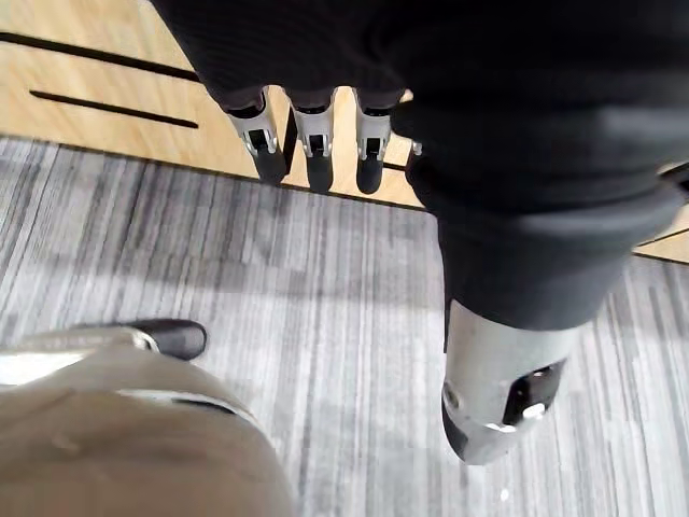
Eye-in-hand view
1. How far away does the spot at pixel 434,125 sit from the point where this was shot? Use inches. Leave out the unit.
2.4
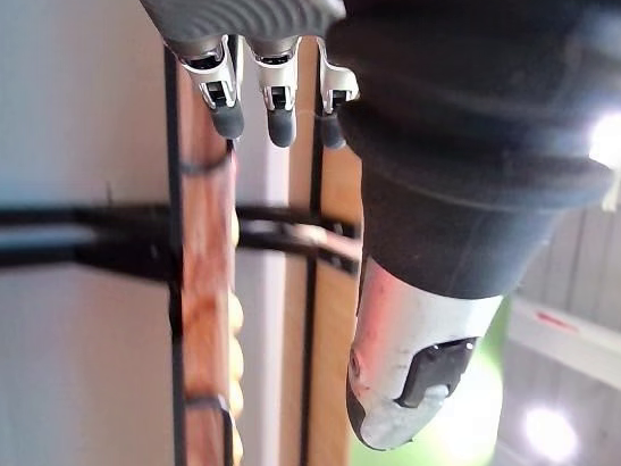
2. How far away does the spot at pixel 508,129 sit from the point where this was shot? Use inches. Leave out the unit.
2.2
